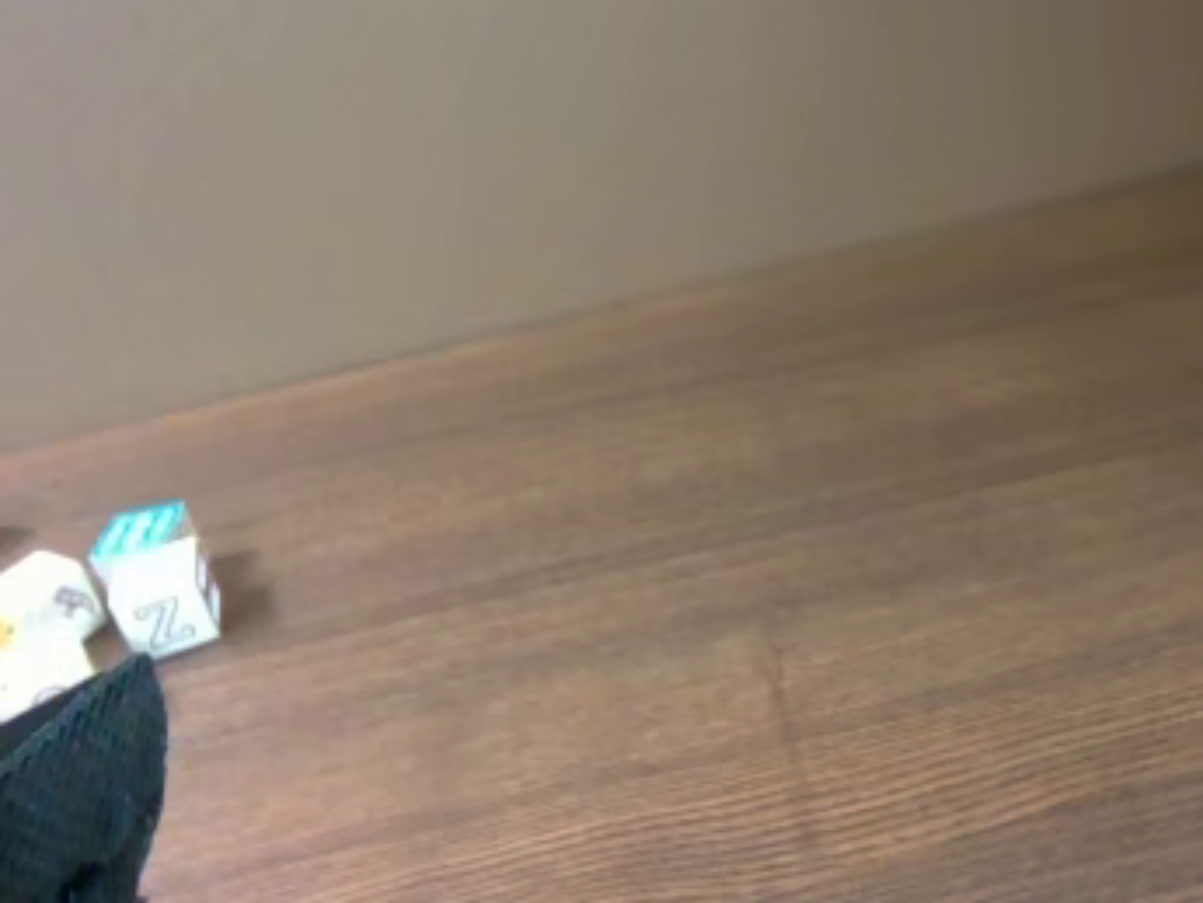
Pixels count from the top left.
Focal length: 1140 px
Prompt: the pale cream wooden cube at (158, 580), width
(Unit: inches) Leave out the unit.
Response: 1.4

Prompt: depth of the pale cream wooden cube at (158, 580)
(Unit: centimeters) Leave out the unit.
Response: 41.7

